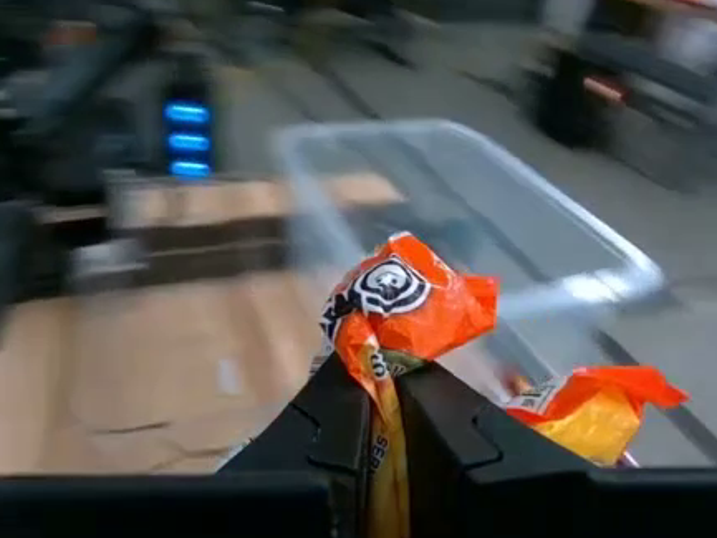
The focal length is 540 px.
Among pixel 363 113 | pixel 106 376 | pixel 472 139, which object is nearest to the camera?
pixel 106 376

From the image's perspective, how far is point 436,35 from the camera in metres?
4.989

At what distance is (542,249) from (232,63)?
380.6 cm

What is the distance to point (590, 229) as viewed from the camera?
36.2 cm

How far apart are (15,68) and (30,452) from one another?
0.266 m

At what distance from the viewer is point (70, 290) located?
0.461 meters

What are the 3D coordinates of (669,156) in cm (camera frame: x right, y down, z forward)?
(171.5, -62.1, 302.9)

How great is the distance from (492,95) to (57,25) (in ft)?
12.229

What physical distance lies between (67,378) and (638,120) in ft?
11.713

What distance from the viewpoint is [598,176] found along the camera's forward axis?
290.1cm

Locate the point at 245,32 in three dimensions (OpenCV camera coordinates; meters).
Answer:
(-0.844, -1.772, 3.977)

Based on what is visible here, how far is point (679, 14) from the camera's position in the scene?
274.8cm

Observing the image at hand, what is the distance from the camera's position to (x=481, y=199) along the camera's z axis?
1.542ft

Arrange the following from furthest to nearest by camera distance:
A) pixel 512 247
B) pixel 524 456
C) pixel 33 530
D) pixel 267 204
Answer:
pixel 267 204
pixel 512 247
pixel 524 456
pixel 33 530

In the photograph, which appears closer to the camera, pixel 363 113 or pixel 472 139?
pixel 472 139

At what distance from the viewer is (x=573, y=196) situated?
2678 mm

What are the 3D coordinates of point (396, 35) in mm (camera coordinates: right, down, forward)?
(323, -2000, 4617)

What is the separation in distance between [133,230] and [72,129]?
0.352ft

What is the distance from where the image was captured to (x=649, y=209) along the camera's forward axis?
266.5 cm

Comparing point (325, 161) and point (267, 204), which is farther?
point (267, 204)

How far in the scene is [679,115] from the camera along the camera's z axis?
3.019 metres

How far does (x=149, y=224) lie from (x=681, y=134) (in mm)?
3226

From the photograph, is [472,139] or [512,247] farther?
[472,139]
